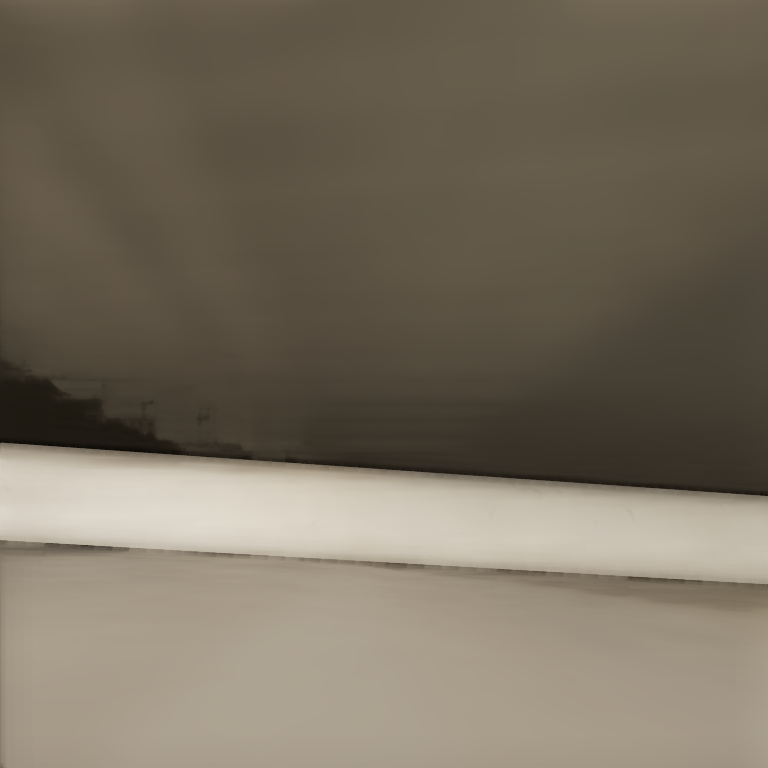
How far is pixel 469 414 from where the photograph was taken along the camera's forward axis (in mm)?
310

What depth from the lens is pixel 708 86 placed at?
0.09 meters

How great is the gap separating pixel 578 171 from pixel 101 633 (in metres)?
0.17

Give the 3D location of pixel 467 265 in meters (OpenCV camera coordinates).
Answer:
(0.031, -0.044, 0.147)

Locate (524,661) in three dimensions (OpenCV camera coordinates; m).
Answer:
(0.031, 0.061, 0.087)

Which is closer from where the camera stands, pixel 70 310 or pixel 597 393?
pixel 70 310

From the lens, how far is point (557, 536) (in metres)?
0.55

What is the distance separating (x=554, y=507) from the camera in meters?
0.56

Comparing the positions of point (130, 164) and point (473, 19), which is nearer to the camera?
point (473, 19)

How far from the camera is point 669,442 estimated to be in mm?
352

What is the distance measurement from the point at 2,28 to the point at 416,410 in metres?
0.27

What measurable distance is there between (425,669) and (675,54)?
135mm

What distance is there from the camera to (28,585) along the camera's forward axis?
0.15m

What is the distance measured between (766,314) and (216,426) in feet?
1.31

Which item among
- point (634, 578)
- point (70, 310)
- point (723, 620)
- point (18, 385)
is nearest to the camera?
point (723, 620)

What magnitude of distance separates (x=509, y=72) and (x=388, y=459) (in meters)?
0.44

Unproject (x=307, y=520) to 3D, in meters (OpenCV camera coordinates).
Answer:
(-0.102, 0.182, 0.527)

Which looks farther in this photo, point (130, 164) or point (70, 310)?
point (70, 310)

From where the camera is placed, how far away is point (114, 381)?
0.28m

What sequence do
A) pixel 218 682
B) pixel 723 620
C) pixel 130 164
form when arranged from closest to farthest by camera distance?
pixel 218 682
pixel 130 164
pixel 723 620

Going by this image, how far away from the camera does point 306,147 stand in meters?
0.11

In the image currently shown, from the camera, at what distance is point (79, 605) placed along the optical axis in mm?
119

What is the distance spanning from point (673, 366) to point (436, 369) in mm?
127
